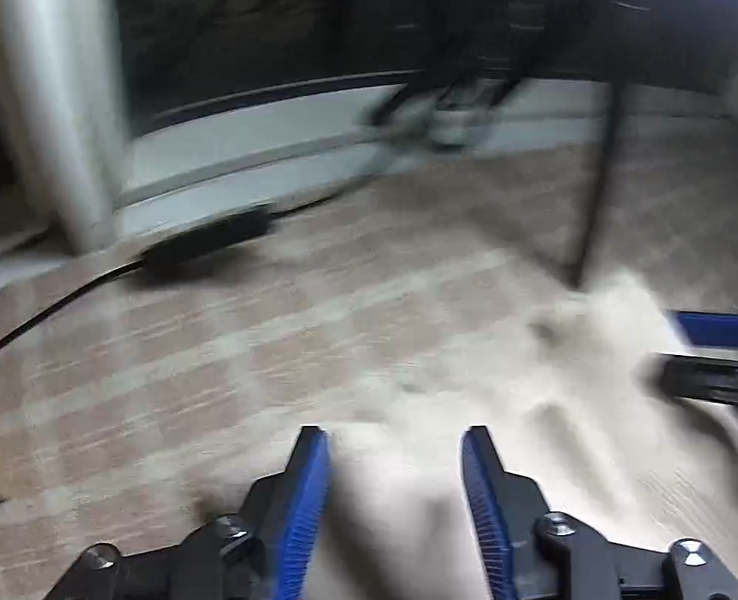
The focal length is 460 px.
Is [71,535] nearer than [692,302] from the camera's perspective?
Yes

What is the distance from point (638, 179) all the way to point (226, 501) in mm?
401

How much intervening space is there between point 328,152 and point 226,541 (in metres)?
0.262

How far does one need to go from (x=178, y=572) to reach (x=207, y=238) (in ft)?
0.588

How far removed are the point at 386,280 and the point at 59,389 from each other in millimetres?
179

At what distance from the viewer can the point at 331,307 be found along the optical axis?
0.749ft

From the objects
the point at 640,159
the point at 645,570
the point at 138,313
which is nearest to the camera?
the point at 645,570

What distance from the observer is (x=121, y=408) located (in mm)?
182

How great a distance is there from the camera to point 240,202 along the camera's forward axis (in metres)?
0.257

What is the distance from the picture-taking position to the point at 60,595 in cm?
5.1

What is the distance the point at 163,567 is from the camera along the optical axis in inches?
2.63

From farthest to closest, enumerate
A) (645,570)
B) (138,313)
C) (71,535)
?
(138,313) > (71,535) > (645,570)

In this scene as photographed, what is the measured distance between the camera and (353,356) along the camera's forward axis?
0.706 ft

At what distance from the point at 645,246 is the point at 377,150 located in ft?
0.699

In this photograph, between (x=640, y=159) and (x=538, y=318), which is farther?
(x=640, y=159)

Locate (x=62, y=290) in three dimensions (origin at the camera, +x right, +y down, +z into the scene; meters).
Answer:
(-0.168, -0.007, 0.208)

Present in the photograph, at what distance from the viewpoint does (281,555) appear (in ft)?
0.233

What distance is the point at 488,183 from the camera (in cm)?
30.2

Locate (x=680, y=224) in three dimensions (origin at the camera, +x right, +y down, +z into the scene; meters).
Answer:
(0.272, -0.069, 0.327)

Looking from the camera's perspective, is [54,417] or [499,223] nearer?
[54,417]

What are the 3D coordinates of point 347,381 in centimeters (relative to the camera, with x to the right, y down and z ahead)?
(-1.0, 3.8, 20.8)

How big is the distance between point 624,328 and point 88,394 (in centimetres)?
25.4

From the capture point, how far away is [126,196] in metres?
0.239
